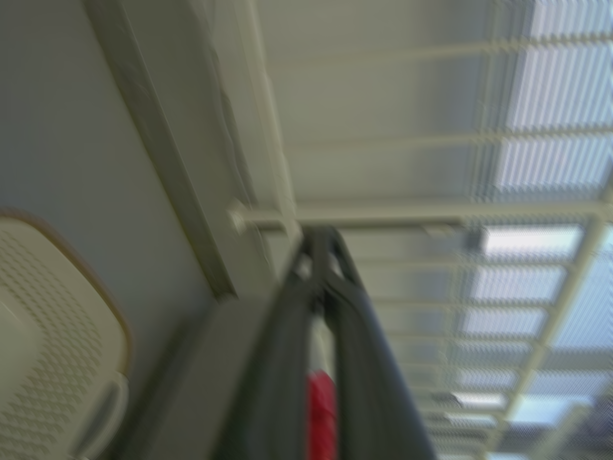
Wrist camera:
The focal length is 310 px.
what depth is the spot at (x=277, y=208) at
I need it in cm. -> 93.0
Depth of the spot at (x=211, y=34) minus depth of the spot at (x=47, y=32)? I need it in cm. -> 35.8
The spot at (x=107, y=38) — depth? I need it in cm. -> 54.7
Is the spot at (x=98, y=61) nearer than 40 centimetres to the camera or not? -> No.
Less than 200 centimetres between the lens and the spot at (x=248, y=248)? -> Yes.
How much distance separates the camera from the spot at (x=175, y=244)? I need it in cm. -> 78.3
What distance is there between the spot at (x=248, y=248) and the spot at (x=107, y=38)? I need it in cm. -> 67.3
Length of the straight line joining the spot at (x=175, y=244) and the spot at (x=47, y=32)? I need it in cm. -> 48.0
